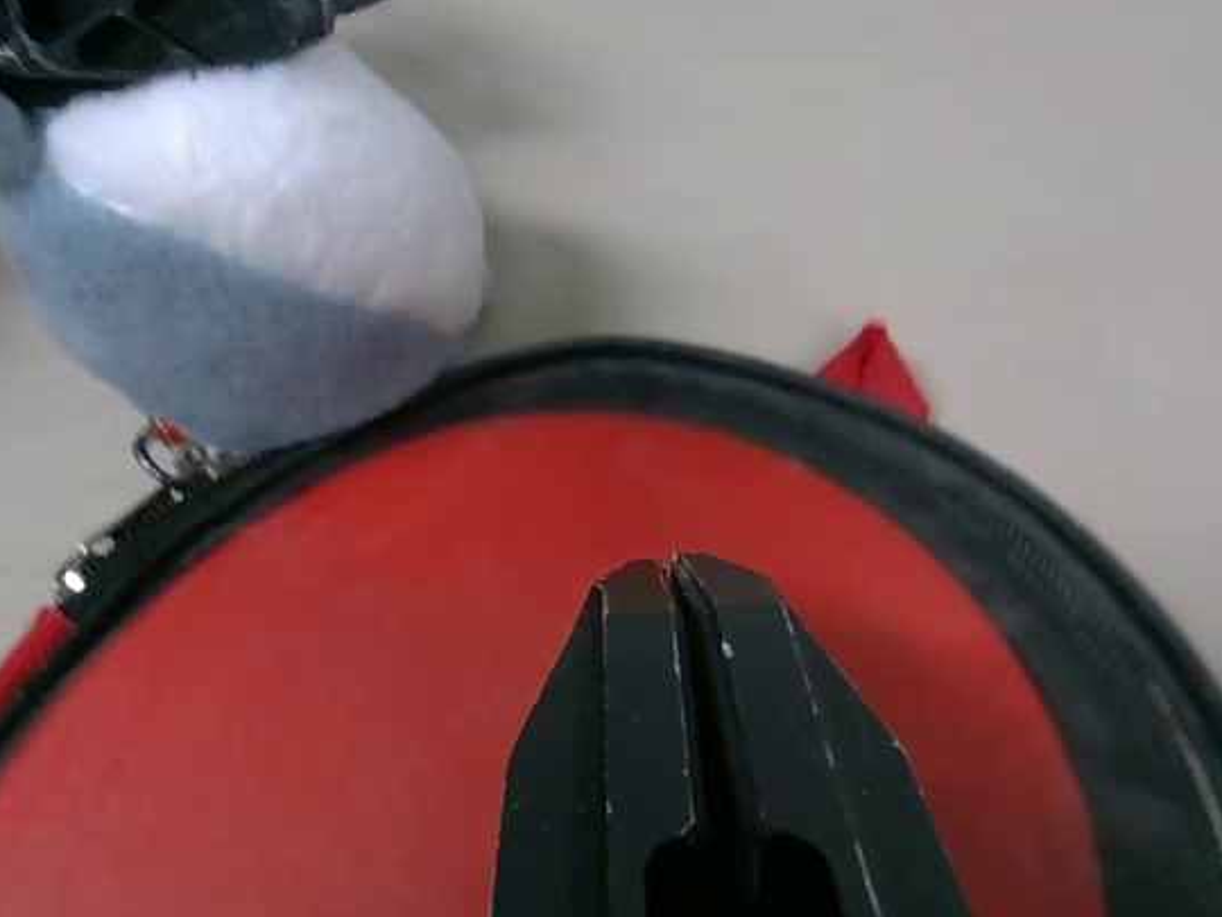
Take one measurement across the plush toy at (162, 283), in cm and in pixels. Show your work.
Physical span ≈ 5.3 cm
Edges: (159, 420), (169, 73)
Span in pixels = √((169 − 159)² + (420 − 73)²) = 347 px
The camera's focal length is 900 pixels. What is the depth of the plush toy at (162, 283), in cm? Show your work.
Distance = focal length × physical span / span in pixels = 900 × 5.3 / 347 = 13.7 cm
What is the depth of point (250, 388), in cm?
14.1
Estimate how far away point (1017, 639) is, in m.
0.120
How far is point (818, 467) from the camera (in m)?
0.138
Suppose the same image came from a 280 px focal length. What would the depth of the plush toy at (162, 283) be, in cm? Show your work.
Distance = focal length × physical span / span in pixels = 280 × 5.3 / 347 = 4.3 cm
